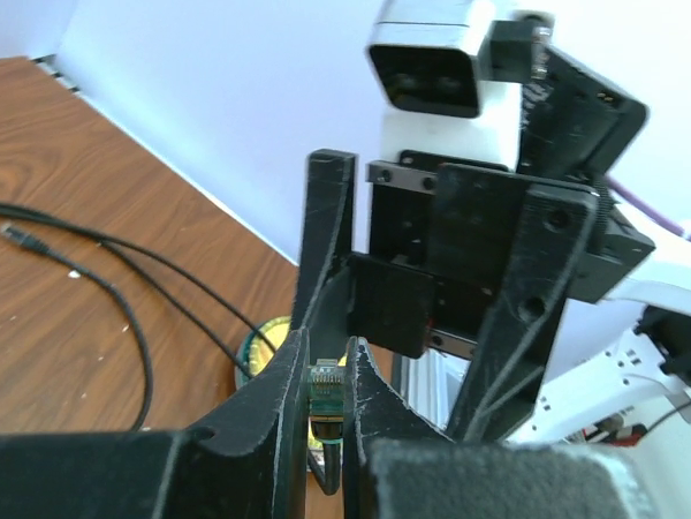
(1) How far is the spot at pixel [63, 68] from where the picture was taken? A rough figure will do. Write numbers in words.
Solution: seventy-one centimetres
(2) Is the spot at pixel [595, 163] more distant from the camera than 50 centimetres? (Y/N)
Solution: N
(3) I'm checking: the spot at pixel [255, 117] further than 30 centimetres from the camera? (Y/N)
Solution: Y
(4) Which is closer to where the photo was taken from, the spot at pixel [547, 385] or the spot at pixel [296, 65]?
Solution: the spot at pixel [547, 385]
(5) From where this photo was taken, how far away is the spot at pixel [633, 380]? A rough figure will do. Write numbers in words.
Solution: forty-four centimetres
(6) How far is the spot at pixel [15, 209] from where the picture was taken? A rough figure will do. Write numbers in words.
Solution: forty-six centimetres
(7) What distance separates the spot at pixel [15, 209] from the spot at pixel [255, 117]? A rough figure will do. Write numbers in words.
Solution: thirty-five centimetres
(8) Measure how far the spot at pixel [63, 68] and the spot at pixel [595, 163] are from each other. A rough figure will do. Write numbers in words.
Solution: seventy-eight centimetres
